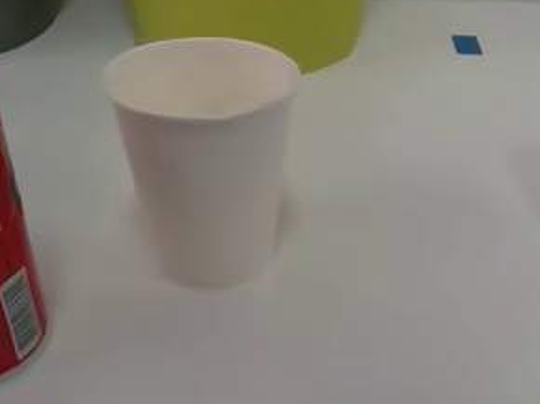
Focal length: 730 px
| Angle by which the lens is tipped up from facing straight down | 56 degrees |
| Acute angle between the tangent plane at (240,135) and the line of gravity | 9 degrees |
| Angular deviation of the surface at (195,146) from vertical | 11 degrees |
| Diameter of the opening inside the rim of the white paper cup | 0.064 meters |
